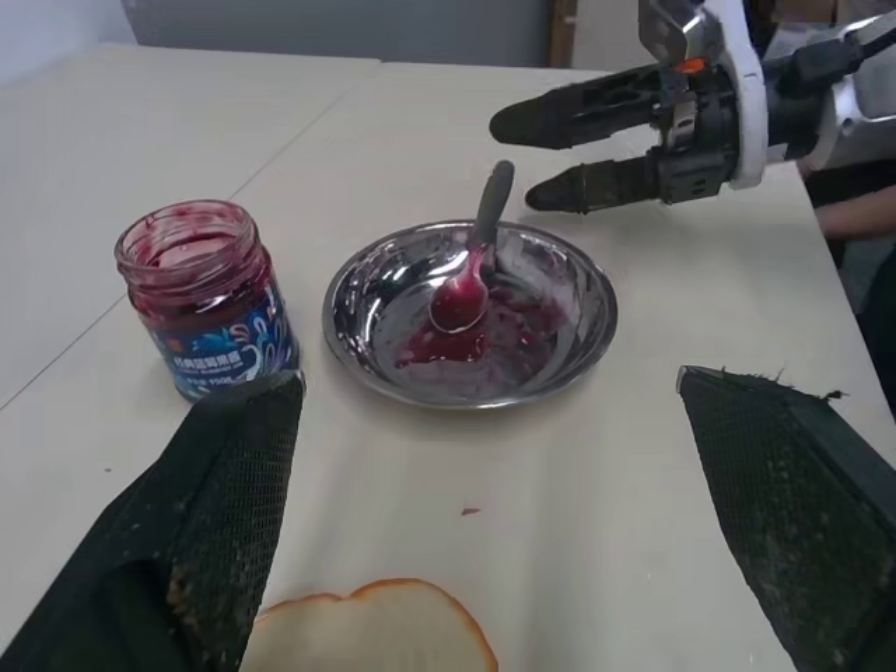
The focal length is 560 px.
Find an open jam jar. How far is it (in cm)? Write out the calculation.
Location: (210, 298)
Endpoints: (139, 316), (273, 274)
Size in the image = sqrt((273 - 139)^2 + (316 - 274)^2) = 140 px
Real size ≈ 5.1 cm
Depth = focal length * real size / size in the image = 560 * 5.1 / 140 = 20.4 cm
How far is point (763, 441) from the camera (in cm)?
7.4
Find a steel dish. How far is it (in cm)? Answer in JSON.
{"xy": [487, 378], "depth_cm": 24.8}
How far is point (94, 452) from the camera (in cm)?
23.1
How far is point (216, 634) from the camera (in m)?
0.065
